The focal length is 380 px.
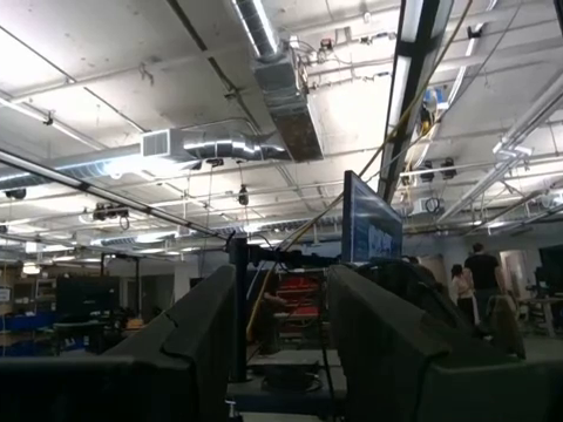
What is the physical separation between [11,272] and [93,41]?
430.7cm

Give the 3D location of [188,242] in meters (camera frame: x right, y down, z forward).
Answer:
(-1.453, 0.482, 5.782)

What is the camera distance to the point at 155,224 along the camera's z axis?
5.750 metres

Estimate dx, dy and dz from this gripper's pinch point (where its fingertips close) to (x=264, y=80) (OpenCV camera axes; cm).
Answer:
(-13.2, -98.4, 269.6)

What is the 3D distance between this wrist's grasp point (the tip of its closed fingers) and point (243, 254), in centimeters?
100.1

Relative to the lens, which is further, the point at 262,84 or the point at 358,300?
the point at 262,84

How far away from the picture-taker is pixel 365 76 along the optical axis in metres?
3.240

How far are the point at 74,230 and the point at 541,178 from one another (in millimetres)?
6675

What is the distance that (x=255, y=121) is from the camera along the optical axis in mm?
3979

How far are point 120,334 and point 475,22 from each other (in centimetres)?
443.5

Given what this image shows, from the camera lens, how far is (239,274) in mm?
1087

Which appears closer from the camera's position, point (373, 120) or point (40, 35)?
point (40, 35)

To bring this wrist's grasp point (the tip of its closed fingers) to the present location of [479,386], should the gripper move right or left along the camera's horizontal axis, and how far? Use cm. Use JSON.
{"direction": "right", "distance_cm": 2.4}

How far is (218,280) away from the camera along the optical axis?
0.299 ft

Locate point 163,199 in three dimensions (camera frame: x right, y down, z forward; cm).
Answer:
(-176.0, -16.6, 551.8)

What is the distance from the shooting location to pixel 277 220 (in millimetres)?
5868

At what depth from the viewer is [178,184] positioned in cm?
521.4

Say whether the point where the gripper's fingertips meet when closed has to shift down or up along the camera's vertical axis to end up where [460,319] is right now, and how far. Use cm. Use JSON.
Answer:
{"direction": "down", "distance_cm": 8.6}

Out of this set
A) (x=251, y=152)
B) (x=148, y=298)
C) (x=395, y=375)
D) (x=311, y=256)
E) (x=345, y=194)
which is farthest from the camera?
(x=148, y=298)

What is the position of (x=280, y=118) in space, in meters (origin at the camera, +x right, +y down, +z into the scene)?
(-0.014, -0.791, 3.286)

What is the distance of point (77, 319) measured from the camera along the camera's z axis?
378.6 cm

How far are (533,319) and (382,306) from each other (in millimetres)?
6114

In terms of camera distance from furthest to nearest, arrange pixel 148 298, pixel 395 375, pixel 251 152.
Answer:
pixel 148 298 > pixel 251 152 > pixel 395 375

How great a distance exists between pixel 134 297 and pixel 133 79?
3342mm

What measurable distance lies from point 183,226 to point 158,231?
0.392 meters

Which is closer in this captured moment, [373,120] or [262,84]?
[262,84]

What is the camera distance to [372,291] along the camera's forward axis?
87 millimetres
